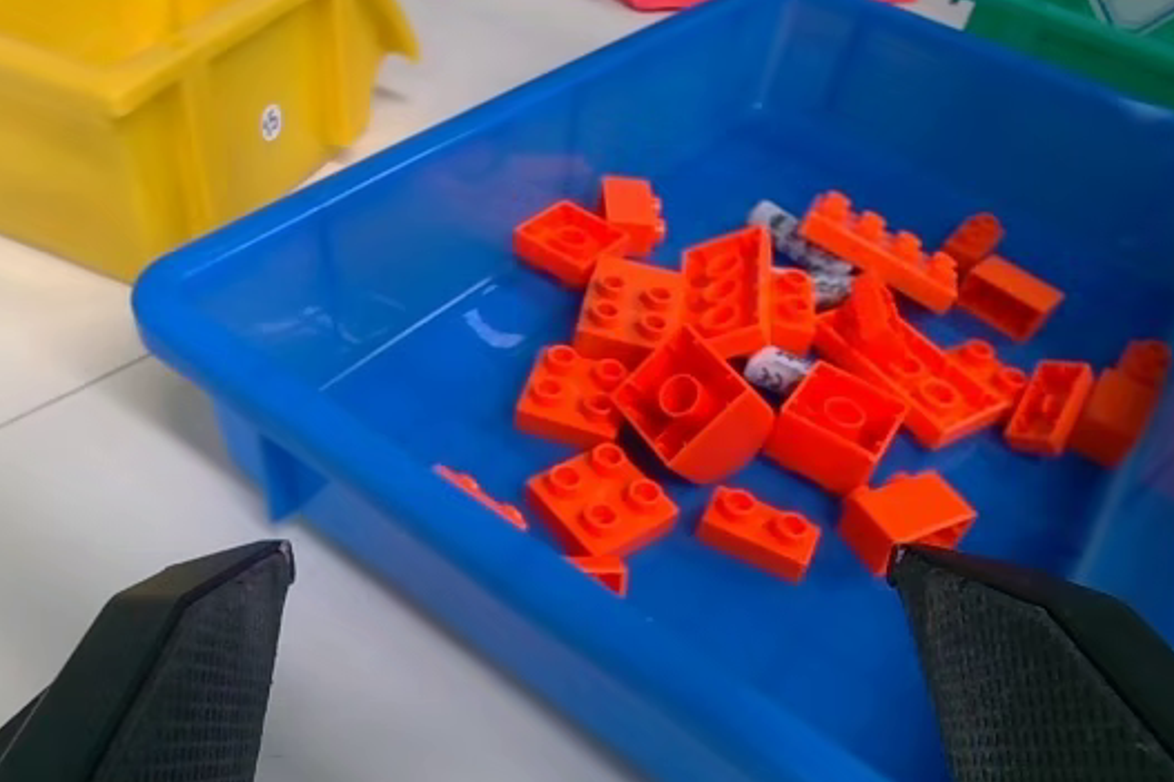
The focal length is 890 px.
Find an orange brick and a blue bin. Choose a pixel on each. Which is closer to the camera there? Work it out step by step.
Orange brick: at (747, 529), depth ≈ 23.3 cm
Blue bin: at (362, 324), depth ≈ 26.3 cm
Compare the depths: 23.3 < 26.3
Closer: orange brick
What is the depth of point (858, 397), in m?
0.259
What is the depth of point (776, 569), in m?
0.234
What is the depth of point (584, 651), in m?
0.152
